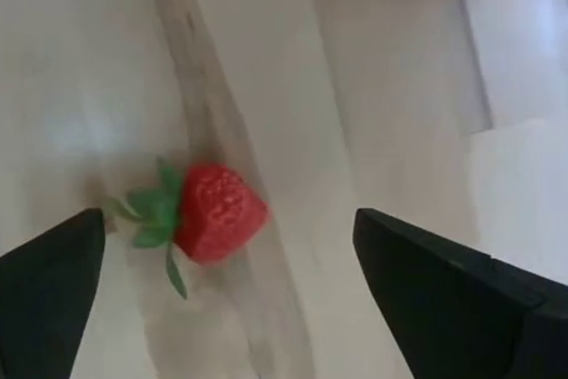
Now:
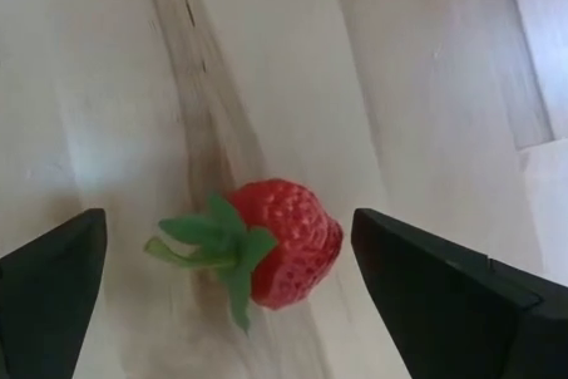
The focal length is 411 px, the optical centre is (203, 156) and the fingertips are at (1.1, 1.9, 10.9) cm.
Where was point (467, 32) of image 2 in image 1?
[423, 37]
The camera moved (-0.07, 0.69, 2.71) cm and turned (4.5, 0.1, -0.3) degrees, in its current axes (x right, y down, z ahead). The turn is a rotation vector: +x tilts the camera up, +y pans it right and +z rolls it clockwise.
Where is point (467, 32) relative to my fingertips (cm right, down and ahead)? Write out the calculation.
In image 1: (423, 37)
Lens distortion: small
Without the rotation = (423, 37) rotated by (-4.5, -0.1, 0.3) degrees = (418, 72)
Disparity in x = 418 - 467 = -49 px
Pixels from centre = 418 - 203 = 215 px
Depth = (focal length × move right - pixels from centre × move ahead) / disparity = (411 × (-0.07) - 215 × 2.71) / (-49) = (-28.77 - 582.65) / (-49) = -611.42 / (-49) = 12.5 cm
Right of the camera = (x - centre x) × depth / focal length = (467 - 203) × 12.5 / 411 = 8.0 cm
Down from the camera = (y - centre y) × depth / focal length = (32 - 156) × 12.5 / 411 = -3.8 cm
From the fingertips = (right, down, depth) - fingertips = (8.0, -3.8, 12.5) - (1.1, 1.9, 10.9) = (6.9, -5.7, 1.6) cm
Would closing now pinch that exact spot? no
